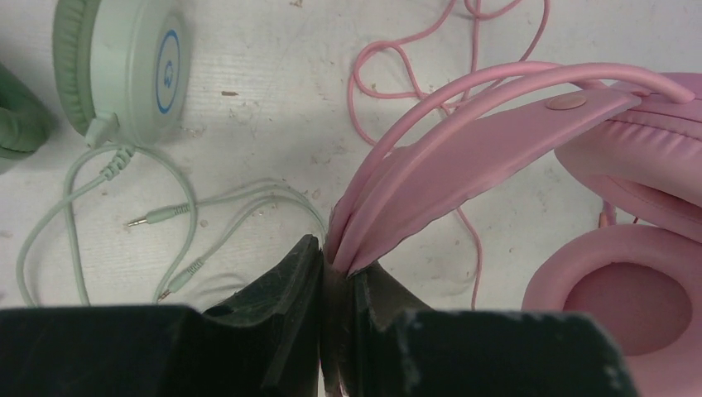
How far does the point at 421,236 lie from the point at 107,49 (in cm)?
30.3

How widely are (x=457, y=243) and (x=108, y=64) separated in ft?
1.126

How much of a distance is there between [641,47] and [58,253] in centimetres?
63.0

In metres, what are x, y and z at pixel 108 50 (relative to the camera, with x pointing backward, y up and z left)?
(-0.176, 0.076, 0.120)

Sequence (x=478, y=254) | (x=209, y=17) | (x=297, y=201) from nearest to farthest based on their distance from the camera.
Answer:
(x=209, y=17) → (x=297, y=201) → (x=478, y=254)

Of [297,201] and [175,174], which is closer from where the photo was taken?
[175,174]

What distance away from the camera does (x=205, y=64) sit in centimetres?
27.9

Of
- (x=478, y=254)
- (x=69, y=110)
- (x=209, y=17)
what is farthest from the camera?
(x=478, y=254)

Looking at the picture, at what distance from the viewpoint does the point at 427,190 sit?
0.350ft

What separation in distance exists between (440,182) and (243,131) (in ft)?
0.756

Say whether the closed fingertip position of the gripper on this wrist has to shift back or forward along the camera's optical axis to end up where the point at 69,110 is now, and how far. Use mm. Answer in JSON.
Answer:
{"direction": "forward", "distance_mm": 38}

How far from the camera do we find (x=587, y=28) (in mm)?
387

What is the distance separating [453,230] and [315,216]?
0.508 ft

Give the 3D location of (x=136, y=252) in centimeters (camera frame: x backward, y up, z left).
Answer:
(-29.2, -4.1, 17.5)

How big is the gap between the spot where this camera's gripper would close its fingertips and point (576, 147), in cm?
10.9

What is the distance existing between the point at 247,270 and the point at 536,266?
0.346 m

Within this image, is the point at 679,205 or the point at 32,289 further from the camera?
the point at 32,289

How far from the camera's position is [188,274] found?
0.309 meters

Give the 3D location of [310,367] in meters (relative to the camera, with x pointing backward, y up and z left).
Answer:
(-0.098, -0.045, 0.011)

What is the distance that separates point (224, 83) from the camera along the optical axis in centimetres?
28.6

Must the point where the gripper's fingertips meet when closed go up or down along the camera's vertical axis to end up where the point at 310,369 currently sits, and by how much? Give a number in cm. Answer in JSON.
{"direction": "down", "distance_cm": 2.9}

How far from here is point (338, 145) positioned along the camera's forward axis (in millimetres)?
328

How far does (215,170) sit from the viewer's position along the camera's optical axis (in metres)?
0.299

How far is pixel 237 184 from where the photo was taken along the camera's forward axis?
30.7 cm

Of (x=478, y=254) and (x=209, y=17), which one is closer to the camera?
(x=209, y=17)

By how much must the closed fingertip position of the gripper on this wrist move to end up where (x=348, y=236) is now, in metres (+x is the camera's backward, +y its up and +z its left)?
(0.044, 0.007, -0.005)

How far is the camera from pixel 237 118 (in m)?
0.295
